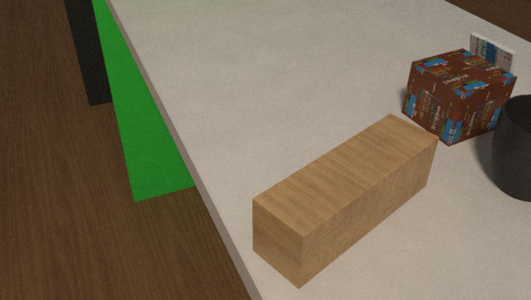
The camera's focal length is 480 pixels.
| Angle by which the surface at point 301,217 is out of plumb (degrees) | 90 deg |
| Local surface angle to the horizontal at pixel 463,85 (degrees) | 0 deg |
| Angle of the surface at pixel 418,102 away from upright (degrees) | 0 deg |
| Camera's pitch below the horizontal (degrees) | 37 deg |
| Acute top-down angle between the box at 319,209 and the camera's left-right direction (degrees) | 43 deg |
